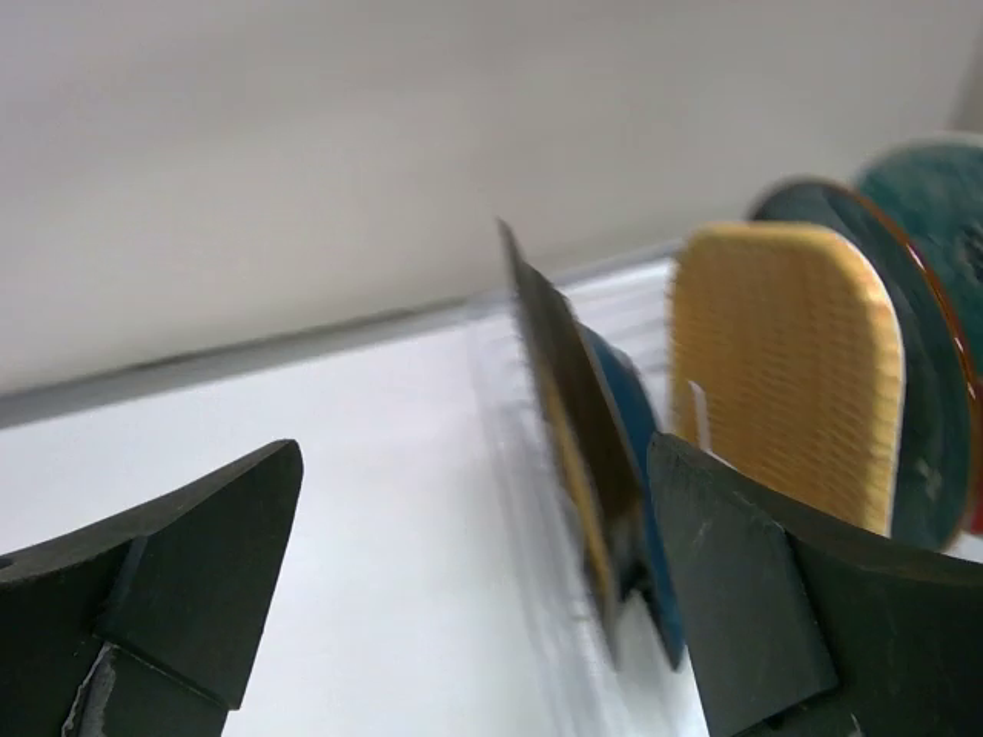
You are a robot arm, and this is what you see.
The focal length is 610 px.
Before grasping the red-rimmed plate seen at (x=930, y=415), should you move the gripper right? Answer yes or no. yes
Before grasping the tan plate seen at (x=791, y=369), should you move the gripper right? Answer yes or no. yes
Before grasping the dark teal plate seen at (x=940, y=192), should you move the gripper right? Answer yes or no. yes
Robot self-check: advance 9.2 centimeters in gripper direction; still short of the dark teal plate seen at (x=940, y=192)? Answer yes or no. yes
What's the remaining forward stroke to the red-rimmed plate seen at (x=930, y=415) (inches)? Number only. 2.5
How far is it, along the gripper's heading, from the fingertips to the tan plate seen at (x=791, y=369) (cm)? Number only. 11.8
